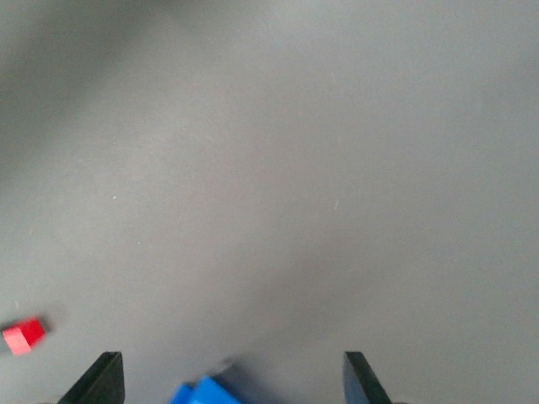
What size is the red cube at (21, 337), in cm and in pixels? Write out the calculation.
Physical span ≈ 5.7 cm
Edges: (8, 344), (42, 327)
Apparent span = √((42 − 8)² + (344 − 327)²) = 38 px
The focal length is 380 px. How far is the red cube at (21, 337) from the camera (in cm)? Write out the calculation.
Distance from the camera = focal length × physical span / apparent span = 380 × 5.7 / 38 = 57.0 cm
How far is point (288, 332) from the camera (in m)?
0.535
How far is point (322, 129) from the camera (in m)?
0.436
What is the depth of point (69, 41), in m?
0.436
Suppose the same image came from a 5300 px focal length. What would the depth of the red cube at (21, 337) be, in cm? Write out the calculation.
Distance from the camera = focal length × physical span / apparent span = 5300 × 5.7 / 38 = 795.0 cm
